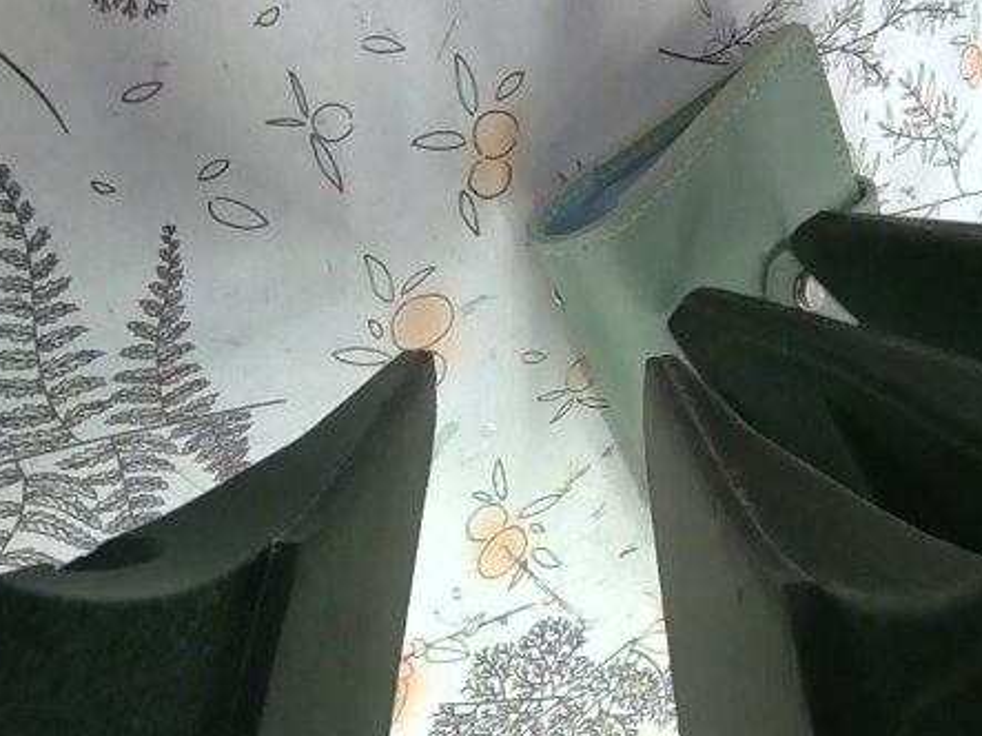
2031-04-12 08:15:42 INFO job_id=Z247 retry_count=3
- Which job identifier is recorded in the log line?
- The recorded job identifier is Z247.
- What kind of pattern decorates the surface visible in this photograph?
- A botanical print on white
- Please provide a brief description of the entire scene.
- A green pouch-like item with stitched edges and a metal snap stands open on a pale surface printed with ferns, leaves and orange berries. Dark gripper fingers extend into view from the lower left and the right, partly covering the item.
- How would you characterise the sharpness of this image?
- Somewhat soft, with limited fine detail
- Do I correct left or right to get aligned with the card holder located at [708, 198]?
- right
